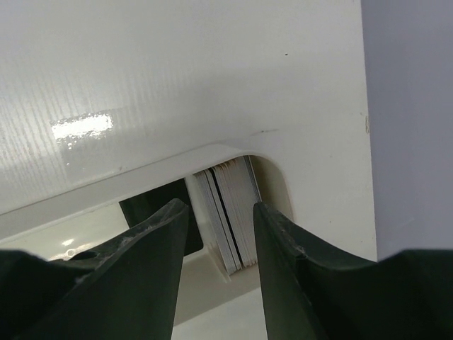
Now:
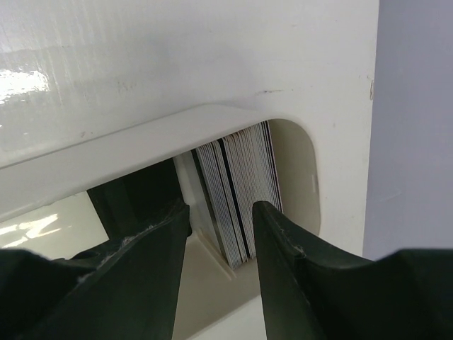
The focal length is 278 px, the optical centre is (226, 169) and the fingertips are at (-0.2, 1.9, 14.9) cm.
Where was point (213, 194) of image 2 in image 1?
[209, 211]
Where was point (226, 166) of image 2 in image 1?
[218, 189]
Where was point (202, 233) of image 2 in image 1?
[211, 247]
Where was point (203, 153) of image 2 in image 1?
[199, 180]
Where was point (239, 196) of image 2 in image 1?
[230, 215]
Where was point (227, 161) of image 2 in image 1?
[218, 185]
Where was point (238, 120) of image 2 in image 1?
[222, 154]
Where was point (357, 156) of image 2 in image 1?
[358, 184]
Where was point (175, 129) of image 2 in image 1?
[181, 162]
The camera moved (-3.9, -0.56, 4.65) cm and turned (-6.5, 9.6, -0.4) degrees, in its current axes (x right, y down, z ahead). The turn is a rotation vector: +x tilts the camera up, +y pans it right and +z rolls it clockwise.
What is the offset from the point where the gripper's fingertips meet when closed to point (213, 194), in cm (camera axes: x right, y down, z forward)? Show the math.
Same point in image 1: (209, 211)
Lens distortion: small
Corrected for the turn = (209, 211) rotated by (6.5, -9.6, 0.4) degrees = (162, 179)
Shift in x = 162 - 213 = -51 px
Pixels from centre = 162 - 226 = -64 px
Depth = (focal length * move right - pixels from centre * move ahead) / shift = (278 * (-3.9) - (-64) * 4.65) / (-51) = (-1084.2 - (-297.6)) / (-51) = -786.6 / (-51) = 15.4 cm
Right of the camera = (x - centre x) * depth / focal length = (213 - 226) * 15.4 / 278 = -0.7 cm
Down from the camera = (y - centre y) * depth / focal length = (194 - 169) * 15.4 / 278 = 1.4 cm
Offset = (right, down, depth) - fingertips = (-0.7, 1.4, 15.4) - (-0.2, 1.9, 14.9) = (-0.5, -0.5, 0.5) cm
Between the fingers? maybe
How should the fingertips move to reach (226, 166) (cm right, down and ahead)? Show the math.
Same point in image 1: (218, 189)
Lens distortion: small
Corrected for the turn = (218, 189) rotated by (6.5, -9.6, 0.4) degrees = (171, 157)
Shift in x = 171 - 226 = -55 px
Pixels from centre = 171 - 226 = -55 px
Depth = (focal length * move right - pixels from centre * move ahead) / shift = (278 * (-3.9) - (-55) * 4.65) / (-55) = (-1084.2 - (-255.75)) / (-55) = -828.45 / (-55) = 15.1 cm
Right of the camera = (x - centre x) * depth / focal length = (226 - 226) * 15.1 / 278 = 0.0 cm
Down from the camera = (y - centre y) * depth / focal length = (166 - 169) * 15.1 / 278 = -0.2 cm
Offset = (right, down, depth) - fingertips = (0.0, -0.2, 15.1) - (-0.2, 1.9, 14.9) = (0.2, -2.1, 0.2) cm
Between the fingers? no
